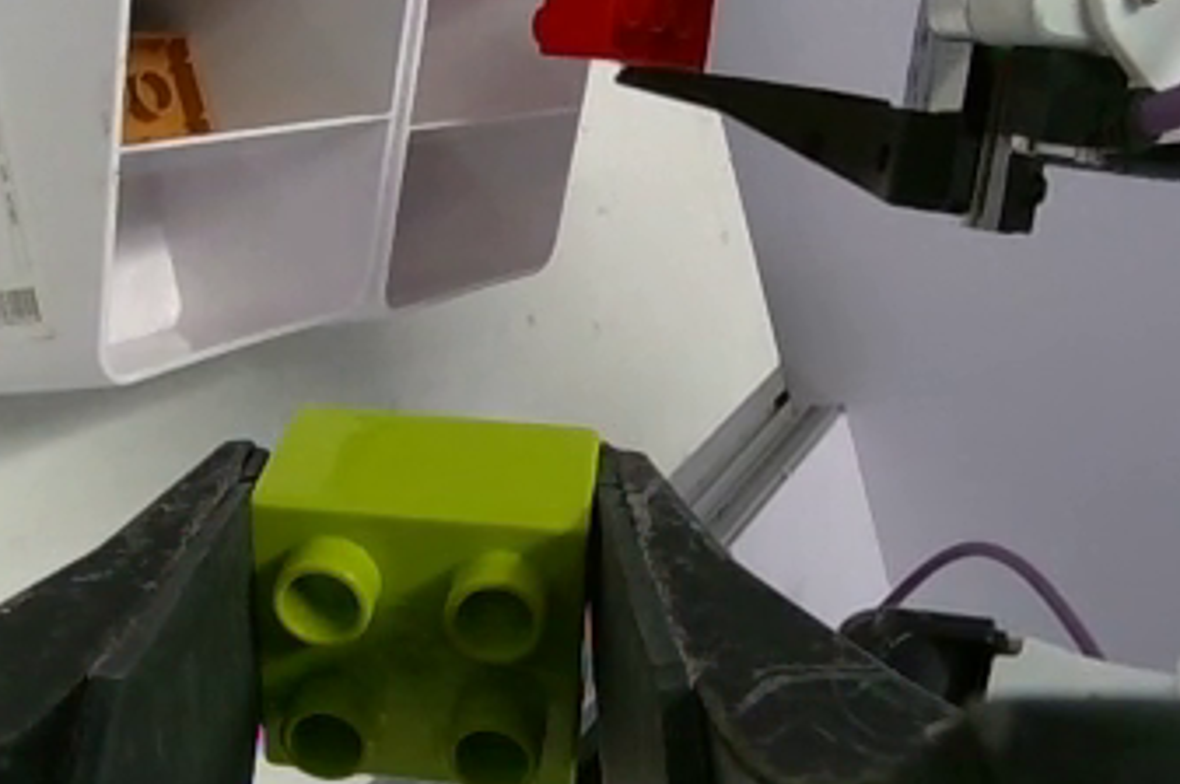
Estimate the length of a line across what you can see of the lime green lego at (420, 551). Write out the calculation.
Real size ≈ 3.5 cm
Edge pixels: (404, 776), (430, 416)
Apparent size = √((430 − 404)² + (776 − 416)²) = 361 px
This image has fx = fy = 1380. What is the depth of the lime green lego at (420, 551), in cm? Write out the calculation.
Depth = focal length × real size ÷ apparent size = 1380 × 3.5 ÷ 361 = 13.4 cm
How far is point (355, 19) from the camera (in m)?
0.351
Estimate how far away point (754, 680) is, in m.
0.084
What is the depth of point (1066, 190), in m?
0.724
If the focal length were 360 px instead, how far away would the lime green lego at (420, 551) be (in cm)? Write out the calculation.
Depth = focal length × real size ÷ apparent size = 360 × 3.5 ÷ 361 = 3.5 cm
